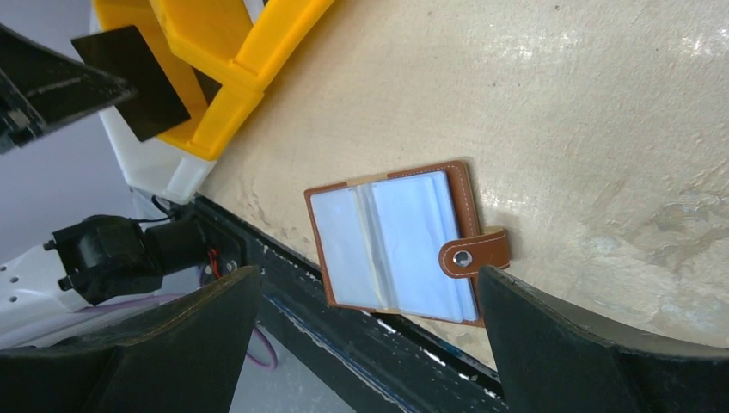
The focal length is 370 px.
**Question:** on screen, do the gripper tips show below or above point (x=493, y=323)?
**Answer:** above

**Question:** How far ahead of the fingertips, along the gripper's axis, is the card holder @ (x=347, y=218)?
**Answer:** 10.9cm

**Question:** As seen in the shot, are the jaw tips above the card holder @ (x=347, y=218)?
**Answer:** no

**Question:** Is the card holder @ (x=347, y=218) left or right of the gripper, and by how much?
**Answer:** left: 1.6cm

